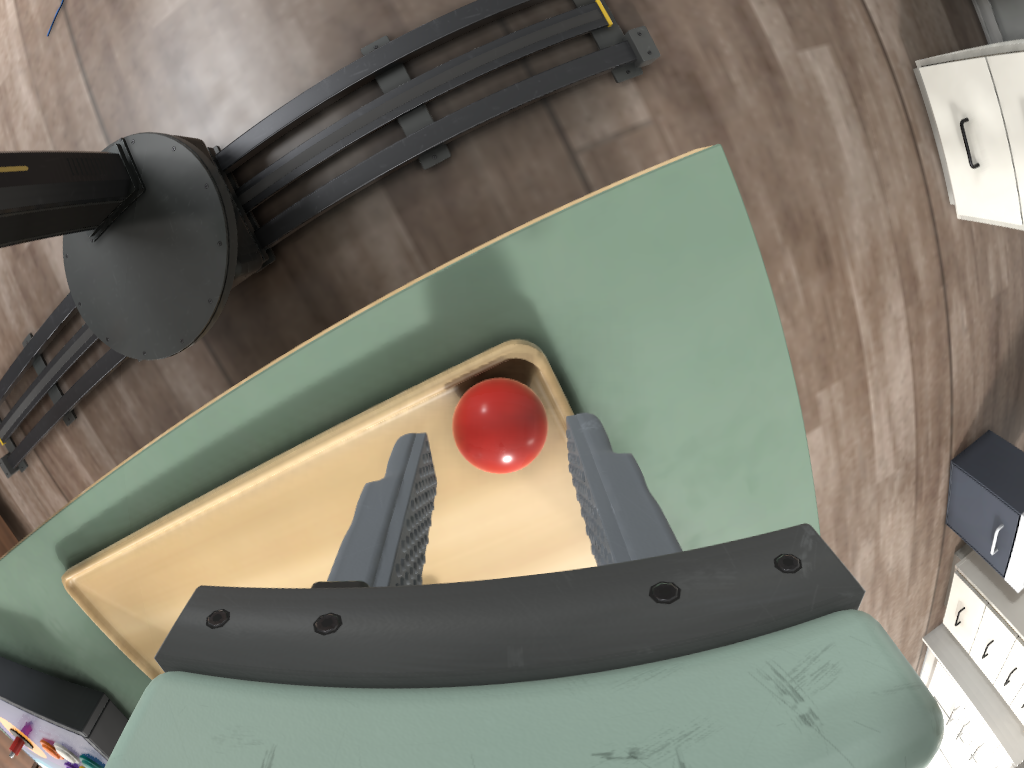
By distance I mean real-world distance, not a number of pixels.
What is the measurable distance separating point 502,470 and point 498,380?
1.25 inches

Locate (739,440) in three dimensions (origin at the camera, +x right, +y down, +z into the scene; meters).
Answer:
(0.105, 0.026, 0.212)

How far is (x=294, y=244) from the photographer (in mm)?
927

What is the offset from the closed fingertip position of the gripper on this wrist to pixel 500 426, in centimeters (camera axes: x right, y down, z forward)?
(0.0, -0.8, 0.1)

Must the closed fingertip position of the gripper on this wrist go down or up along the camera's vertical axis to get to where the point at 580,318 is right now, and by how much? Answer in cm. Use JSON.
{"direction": "up", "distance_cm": 4.7}

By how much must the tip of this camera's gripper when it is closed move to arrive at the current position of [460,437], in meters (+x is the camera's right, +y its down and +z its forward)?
(-0.014, -0.003, 0.008)

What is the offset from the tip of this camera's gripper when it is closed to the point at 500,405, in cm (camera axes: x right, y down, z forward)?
(0.0, -1.5, 0.3)

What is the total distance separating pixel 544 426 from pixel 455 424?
0.102 feet

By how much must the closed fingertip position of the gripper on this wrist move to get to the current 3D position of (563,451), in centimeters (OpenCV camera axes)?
(2.5, 0.6, 4.1)

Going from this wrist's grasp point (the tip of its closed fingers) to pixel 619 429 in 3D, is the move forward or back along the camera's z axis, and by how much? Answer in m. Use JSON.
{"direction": "forward", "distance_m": 0.045}

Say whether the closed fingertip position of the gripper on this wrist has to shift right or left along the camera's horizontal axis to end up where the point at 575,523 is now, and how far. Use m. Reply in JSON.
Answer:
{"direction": "right", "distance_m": 0.033}

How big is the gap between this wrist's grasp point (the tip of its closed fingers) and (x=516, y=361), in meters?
0.04

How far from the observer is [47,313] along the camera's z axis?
3.040ft

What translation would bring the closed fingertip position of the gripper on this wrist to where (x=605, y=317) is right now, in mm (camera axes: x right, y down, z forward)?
(40, -48, 27)

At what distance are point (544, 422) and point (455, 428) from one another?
31 millimetres

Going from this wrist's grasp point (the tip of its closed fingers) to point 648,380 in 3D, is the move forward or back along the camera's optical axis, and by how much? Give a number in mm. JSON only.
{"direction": "forward", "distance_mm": 37}

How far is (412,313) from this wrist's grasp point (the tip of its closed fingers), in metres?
0.06

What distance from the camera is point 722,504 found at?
0.736 feet

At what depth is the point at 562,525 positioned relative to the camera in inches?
8.55

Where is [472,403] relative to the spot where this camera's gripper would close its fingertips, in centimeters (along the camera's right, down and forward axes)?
(-0.9, -1.5, 0.7)
